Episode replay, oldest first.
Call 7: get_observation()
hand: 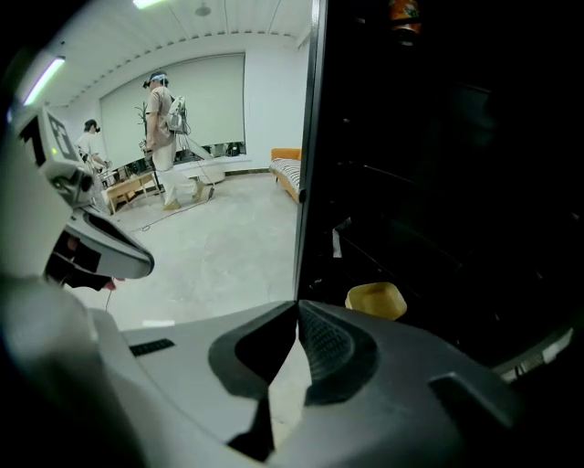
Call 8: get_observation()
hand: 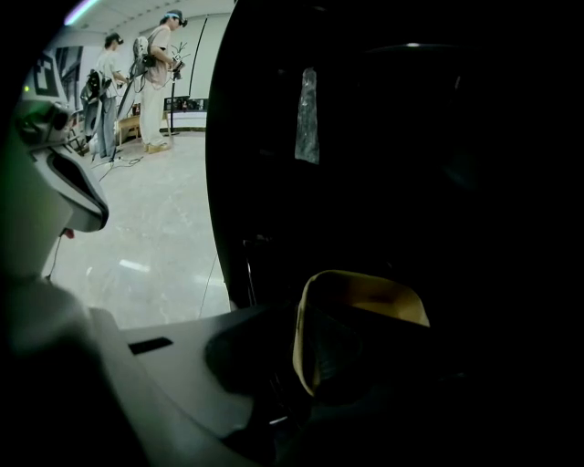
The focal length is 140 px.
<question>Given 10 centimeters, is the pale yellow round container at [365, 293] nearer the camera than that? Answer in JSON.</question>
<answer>{"answer": false}</answer>
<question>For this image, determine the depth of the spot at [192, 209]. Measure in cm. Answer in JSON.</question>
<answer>{"answer_cm": 55.4}</answer>
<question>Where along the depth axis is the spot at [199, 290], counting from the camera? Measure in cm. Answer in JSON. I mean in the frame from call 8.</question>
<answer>{"answer_cm": 34.1}</answer>
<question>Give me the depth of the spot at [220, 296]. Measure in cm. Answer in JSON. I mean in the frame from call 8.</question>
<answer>{"answer_cm": 35.0}</answer>
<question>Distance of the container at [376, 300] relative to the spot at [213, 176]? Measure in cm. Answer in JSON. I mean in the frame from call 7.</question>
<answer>{"answer_cm": 263.0}</answer>
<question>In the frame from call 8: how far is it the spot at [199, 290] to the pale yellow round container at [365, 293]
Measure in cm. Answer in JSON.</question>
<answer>{"answer_cm": 43.1}</answer>
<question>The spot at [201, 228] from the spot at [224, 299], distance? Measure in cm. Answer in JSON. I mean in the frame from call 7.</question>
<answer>{"answer_cm": 73.1}</answer>
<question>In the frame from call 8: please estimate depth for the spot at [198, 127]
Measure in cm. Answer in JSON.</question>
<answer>{"answer_cm": 181.8}</answer>
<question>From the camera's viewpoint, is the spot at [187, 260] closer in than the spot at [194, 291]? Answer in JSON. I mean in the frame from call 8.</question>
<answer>{"answer": false}</answer>
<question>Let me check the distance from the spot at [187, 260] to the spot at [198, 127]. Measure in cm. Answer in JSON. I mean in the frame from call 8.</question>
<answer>{"answer_cm": 283.5}</answer>
